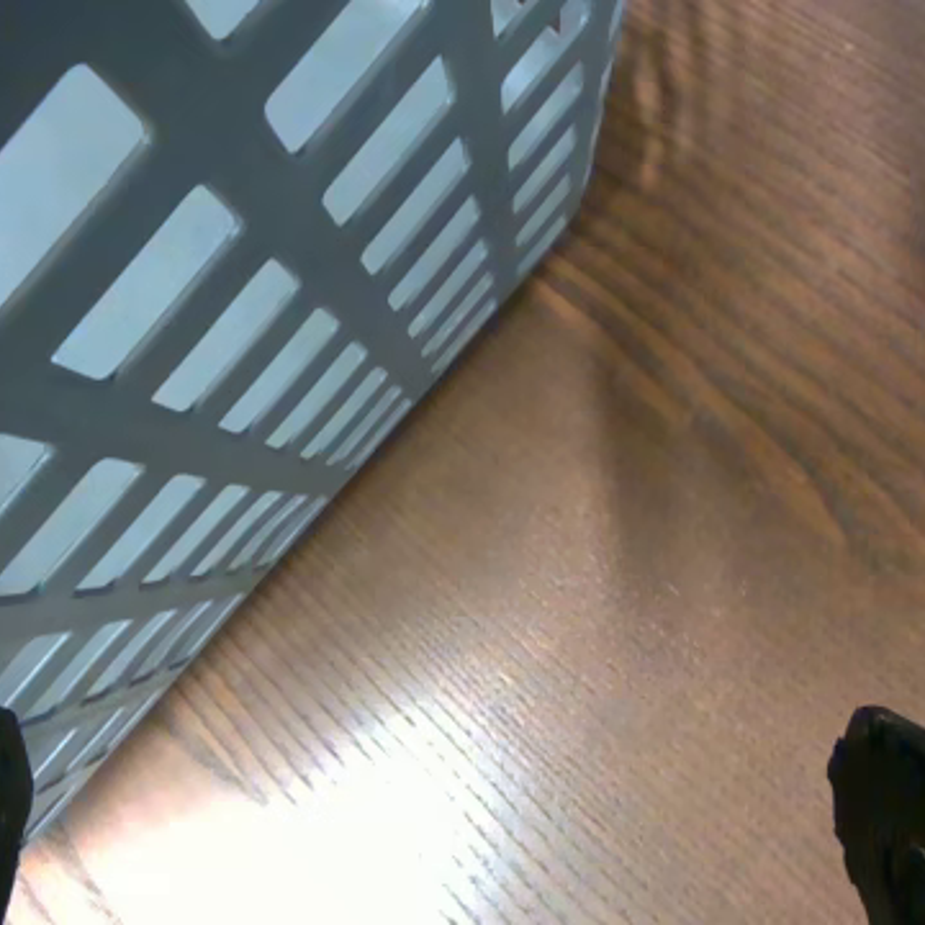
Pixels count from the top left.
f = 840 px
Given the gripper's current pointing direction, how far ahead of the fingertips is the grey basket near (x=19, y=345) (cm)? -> about 0.9 cm
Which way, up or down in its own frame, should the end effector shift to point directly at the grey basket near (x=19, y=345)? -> up
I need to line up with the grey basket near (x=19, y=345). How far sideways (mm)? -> 39 mm to the left
